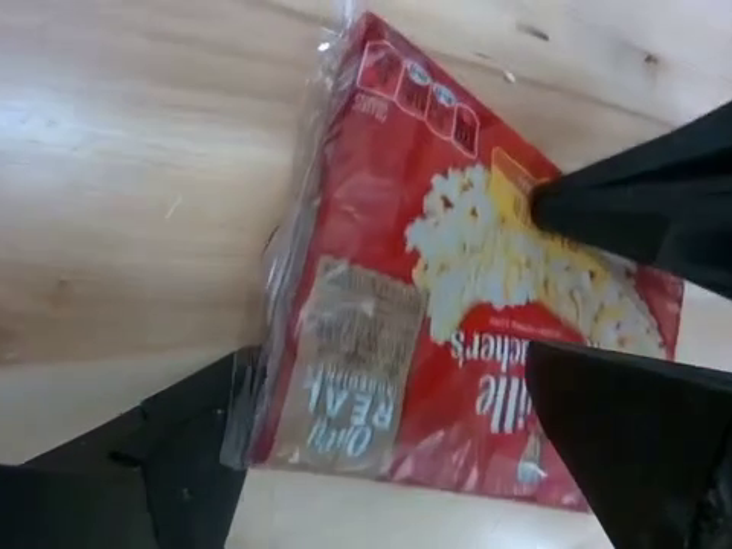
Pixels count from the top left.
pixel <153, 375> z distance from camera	0.11 meters
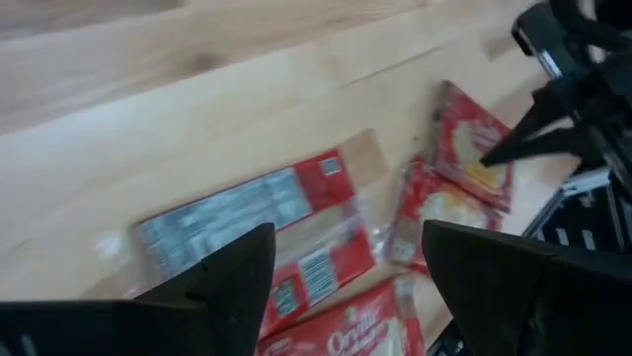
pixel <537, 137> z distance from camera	0.26 meters
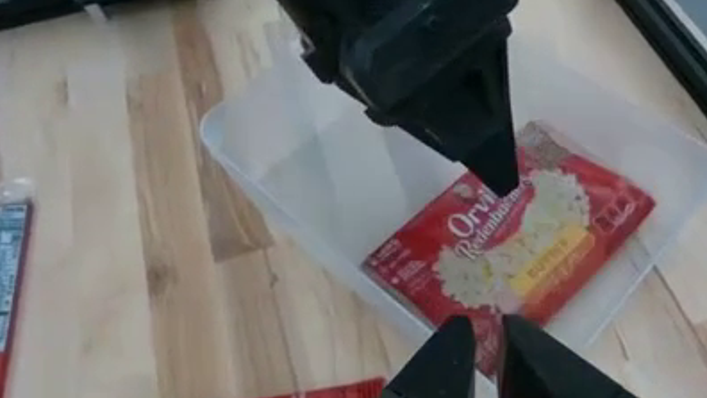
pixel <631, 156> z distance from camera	0.37 meters
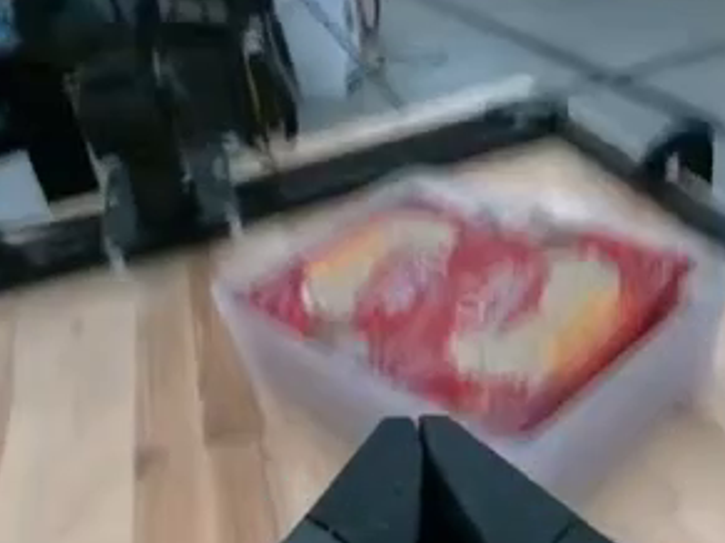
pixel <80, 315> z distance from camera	0.66 meters
